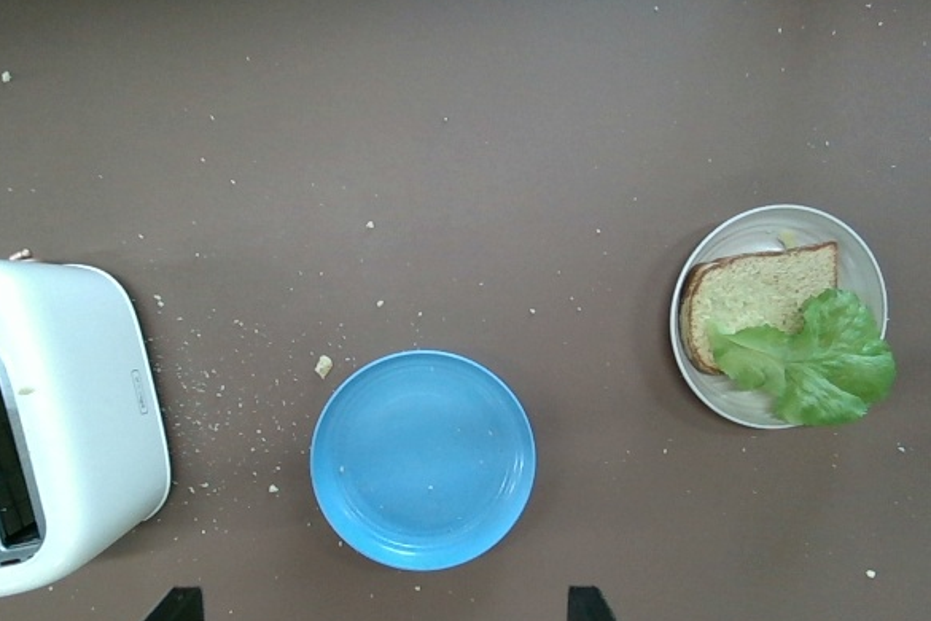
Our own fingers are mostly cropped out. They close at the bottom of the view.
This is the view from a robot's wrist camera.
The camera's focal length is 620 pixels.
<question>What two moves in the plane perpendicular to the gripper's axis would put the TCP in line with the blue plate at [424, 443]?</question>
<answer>Move the gripper 0.007 m right and 0.041 m down.</answer>
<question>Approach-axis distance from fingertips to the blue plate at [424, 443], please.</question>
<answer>Roughly 0.391 m.</answer>
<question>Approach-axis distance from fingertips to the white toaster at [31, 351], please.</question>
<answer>Roughly 0.227 m.</answer>
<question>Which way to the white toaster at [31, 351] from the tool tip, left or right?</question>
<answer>Left, as far as I can tell.</answer>
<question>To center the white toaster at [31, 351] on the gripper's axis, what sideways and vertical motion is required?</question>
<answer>Shift 0.240 m left and 0.052 m up.</answer>
